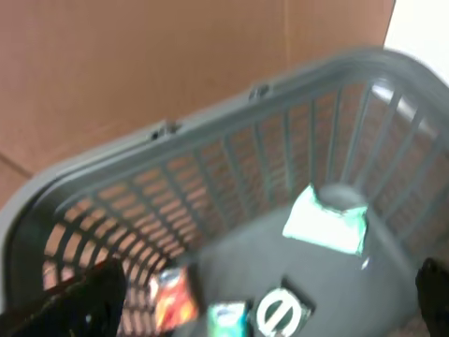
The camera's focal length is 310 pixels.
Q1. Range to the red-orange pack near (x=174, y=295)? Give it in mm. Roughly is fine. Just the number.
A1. 419

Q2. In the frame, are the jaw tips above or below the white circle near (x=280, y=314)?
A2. above

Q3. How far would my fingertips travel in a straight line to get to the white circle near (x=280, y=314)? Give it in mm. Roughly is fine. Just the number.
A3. 352

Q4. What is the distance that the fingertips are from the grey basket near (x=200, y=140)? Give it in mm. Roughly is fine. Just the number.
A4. 235

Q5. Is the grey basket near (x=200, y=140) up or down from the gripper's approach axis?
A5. down

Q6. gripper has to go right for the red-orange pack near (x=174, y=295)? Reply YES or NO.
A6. NO

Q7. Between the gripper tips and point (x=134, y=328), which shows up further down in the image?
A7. point (x=134, y=328)

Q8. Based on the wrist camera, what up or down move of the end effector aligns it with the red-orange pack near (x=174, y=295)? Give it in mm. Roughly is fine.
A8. down by 270

